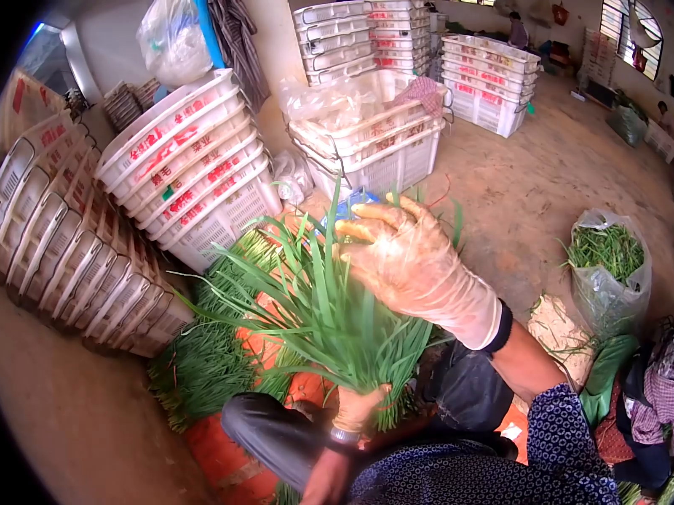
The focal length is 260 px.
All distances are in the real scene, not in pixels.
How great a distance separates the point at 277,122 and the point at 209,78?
0.44m

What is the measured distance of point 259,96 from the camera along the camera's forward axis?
1009 mm

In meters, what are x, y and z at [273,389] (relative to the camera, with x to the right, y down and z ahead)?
(-0.229, 0.472, 0.790)

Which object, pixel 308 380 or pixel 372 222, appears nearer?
pixel 372 222

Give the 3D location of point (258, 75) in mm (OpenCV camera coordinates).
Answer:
(-380, -801, 944)

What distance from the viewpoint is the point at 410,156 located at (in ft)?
3.64

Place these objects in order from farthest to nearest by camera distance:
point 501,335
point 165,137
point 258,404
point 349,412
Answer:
point 165,137
point 258,404
point 349,412
point 501,335

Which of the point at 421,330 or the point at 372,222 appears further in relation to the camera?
the point at 421,330

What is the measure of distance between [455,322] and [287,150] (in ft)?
4.11

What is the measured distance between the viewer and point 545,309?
82.3 cm

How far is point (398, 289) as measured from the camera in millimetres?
240

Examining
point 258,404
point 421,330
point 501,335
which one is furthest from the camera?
point 258,404

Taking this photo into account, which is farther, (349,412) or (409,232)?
(349,412)

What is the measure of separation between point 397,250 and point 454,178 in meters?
1.28

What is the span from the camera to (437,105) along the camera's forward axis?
88.5cm

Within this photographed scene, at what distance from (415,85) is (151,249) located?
1365mm

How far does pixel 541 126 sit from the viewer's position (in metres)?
1.49

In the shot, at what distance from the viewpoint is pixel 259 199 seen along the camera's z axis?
116.2 cm

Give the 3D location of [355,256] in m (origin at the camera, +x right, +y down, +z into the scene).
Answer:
(0.018, 0.004, 0.254)

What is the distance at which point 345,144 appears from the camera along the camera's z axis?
866mm

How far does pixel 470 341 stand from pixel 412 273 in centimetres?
10.2

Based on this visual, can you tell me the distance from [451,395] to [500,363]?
0.29m

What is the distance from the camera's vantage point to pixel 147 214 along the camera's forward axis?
0.81 meters
